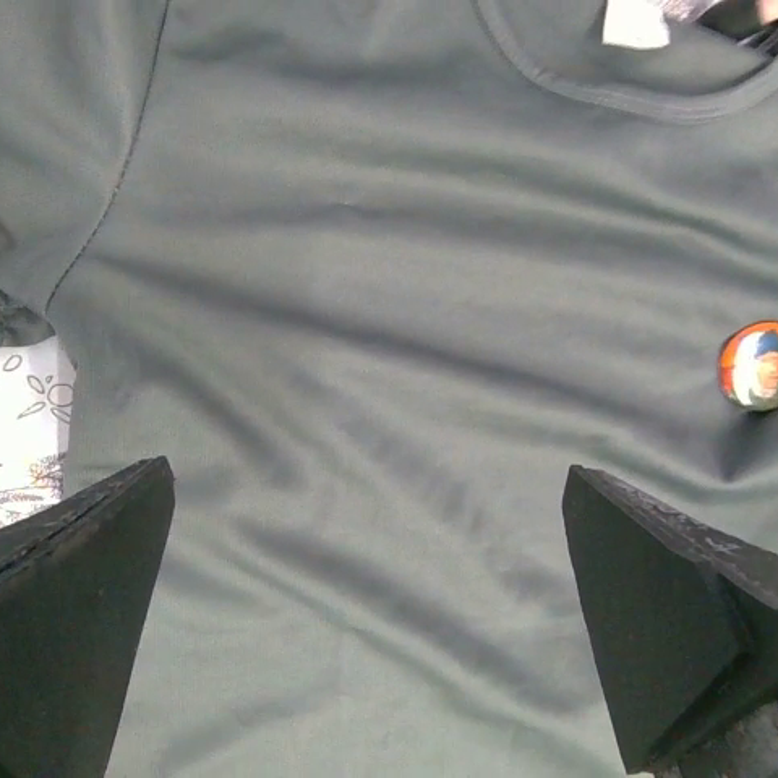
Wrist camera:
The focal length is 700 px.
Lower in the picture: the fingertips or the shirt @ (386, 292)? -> the fingertips
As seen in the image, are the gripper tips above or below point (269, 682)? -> above
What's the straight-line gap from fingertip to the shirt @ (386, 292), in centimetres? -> 13.4 cm
